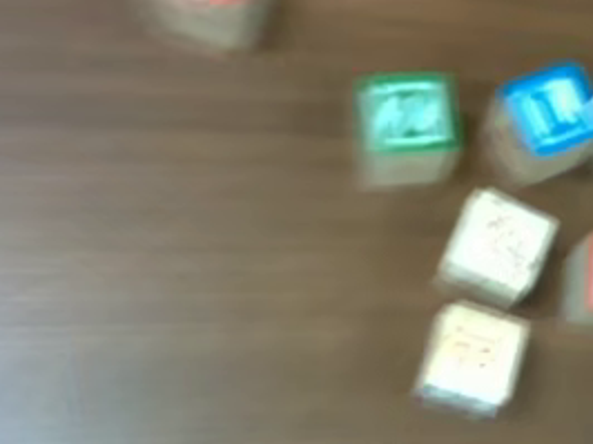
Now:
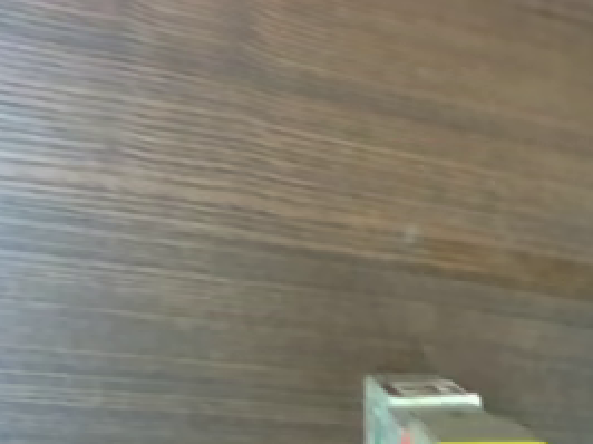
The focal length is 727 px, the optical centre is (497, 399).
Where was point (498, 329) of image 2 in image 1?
out of view
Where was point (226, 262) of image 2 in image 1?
out of view
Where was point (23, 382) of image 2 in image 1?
out of view
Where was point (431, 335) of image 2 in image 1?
out of view
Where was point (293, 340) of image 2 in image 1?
out of view
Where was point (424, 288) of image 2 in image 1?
out of view
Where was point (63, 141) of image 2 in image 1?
out of view
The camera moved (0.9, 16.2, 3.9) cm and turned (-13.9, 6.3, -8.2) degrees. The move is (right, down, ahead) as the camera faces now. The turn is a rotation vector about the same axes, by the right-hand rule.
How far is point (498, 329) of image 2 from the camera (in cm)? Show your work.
In image 1: out of view, so can't triangulate
Estimated depth: about 29.1 cm
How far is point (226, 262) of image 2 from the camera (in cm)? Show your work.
In image 1: out of view, so can't triangulate
Estimated depth: about 25.7 cm
